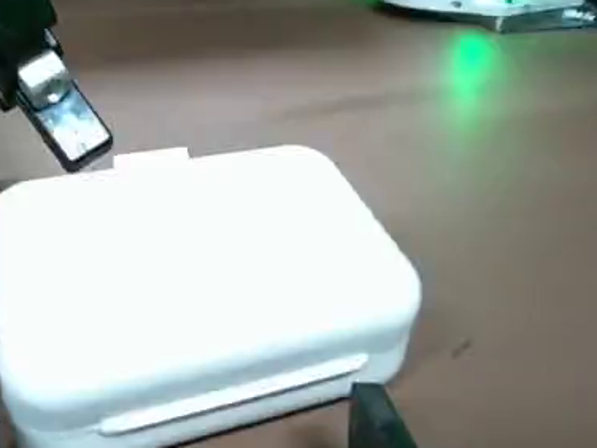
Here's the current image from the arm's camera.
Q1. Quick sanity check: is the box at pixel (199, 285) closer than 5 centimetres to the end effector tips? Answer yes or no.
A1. yes

